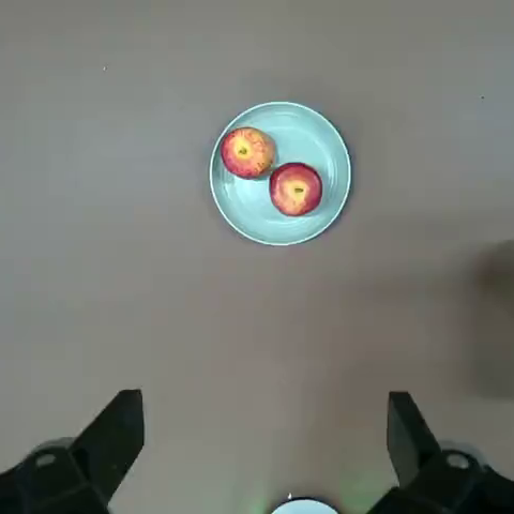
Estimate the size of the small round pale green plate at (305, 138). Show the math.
Physical size ~ 19.9 cm
Edge pixels: (280, 102), (280, 244)
Apparent size = 244 - 102 = 142 px
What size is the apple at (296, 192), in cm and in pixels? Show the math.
Physical size ~ 6.9 cm
Edge pixels: (296, 163), (296, 215)
Apparent size = 215 - 163 = 52 px
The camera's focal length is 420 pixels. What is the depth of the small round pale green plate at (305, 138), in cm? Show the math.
Distance = focal length * physical size / apparent size = 420 * 19.9 / 142 = 58.9 cm
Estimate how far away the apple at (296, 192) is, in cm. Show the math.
Distance = focal length * physical size / apparent size = 420 * 6.9 / 52 = 55.7 cm
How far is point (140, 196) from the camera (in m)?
0.62
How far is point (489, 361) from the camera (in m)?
0.65
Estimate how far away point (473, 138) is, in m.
0.59
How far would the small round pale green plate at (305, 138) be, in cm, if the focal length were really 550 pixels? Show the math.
Distance = focal length * physical size / apparent size = 550 * 19.9 / 142 = 77.1 cm
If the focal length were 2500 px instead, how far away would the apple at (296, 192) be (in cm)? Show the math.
Distance = focal length * physical size / apparent size = 2500 * 6.9 / 52 = 331.7 cm
